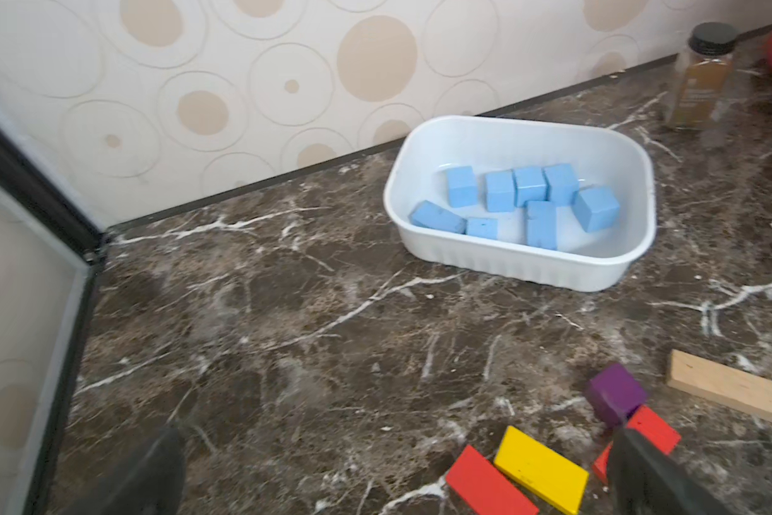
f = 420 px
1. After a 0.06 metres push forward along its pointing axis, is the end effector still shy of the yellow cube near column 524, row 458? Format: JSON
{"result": true}
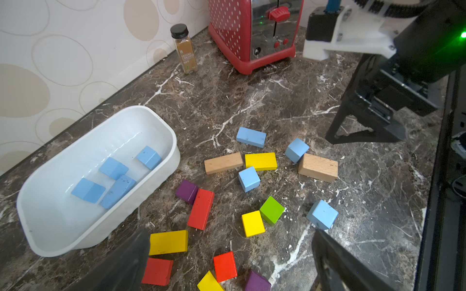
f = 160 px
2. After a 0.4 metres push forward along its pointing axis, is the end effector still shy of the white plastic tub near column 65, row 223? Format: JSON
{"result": false}
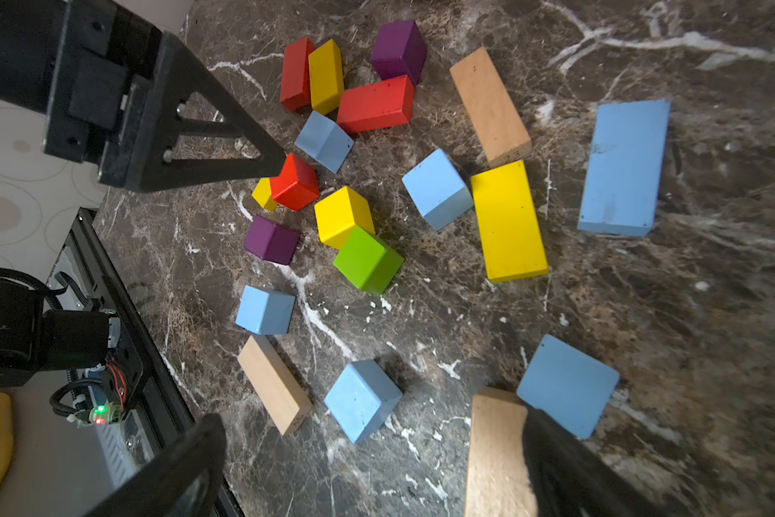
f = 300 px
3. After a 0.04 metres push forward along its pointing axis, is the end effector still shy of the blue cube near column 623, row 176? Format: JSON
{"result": true}
